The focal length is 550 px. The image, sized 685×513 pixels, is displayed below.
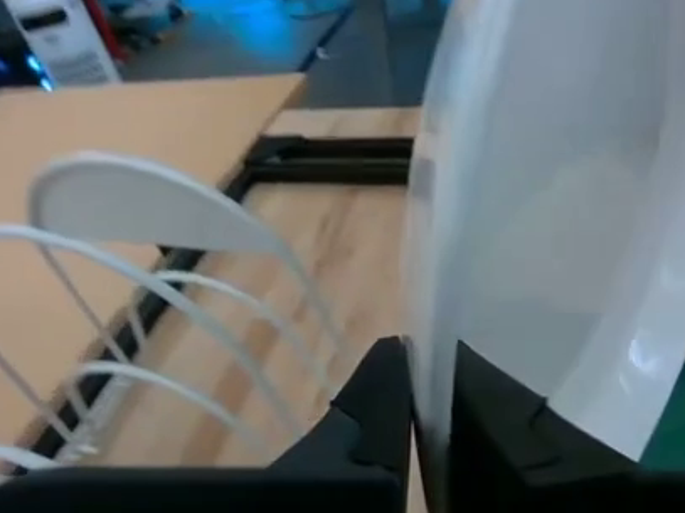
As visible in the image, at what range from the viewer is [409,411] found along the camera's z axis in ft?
0.241

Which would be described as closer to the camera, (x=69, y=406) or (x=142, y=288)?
(x=69, y=406)

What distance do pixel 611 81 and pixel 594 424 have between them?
10.7 cm

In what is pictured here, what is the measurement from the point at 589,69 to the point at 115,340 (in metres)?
0.476

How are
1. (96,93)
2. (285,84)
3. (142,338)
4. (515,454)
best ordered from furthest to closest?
(96,93) > (285,84) > (142,338) > (515,454)

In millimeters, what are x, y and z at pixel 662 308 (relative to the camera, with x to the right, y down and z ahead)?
(115, 19, 189)

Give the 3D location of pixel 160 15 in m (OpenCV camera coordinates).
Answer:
(-1.260, -1.673, 3.877)

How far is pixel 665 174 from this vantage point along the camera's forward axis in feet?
0.598

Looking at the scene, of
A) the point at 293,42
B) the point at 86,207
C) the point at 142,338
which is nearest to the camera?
the point at 86,207

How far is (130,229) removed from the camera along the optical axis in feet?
0.989

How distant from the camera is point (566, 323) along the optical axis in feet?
0.554

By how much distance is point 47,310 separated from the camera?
1.949ft

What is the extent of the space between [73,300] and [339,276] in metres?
0.295

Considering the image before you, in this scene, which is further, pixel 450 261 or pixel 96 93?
pixel 96 93

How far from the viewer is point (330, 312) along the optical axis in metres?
0.489

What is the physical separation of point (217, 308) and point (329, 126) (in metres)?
0.325

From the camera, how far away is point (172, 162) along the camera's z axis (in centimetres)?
79.9

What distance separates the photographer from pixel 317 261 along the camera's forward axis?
546 mm

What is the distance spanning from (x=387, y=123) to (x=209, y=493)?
70.6 cm

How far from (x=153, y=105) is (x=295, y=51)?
7.657ft

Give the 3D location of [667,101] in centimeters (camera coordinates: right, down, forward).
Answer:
(10.6, -5.1, 17.3)

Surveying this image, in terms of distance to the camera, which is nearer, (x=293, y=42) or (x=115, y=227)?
(x=115, y=227)

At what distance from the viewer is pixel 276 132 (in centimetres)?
75.7
